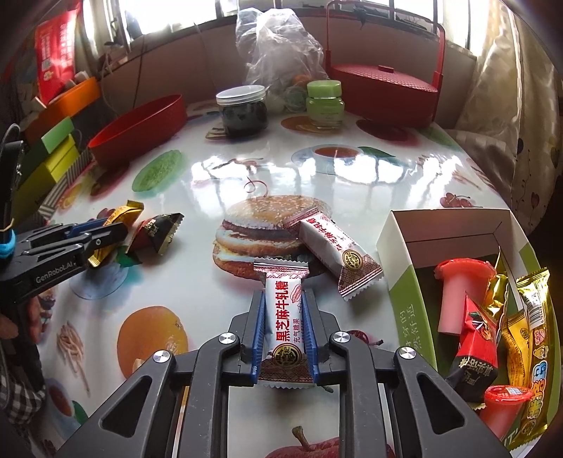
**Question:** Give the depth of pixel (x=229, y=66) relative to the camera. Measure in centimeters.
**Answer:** It's about 38.8 centimeters away.

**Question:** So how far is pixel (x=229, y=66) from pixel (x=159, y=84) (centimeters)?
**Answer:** My estimate is 20.2 centimeters.

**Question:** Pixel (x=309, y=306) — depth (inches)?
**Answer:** Estimated at 3.9 inches.

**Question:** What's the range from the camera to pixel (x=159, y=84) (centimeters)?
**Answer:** Its depth is about 40.2 centimeters.

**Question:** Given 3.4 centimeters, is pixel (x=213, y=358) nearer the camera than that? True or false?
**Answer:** false

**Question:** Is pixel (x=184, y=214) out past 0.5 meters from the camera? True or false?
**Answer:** false

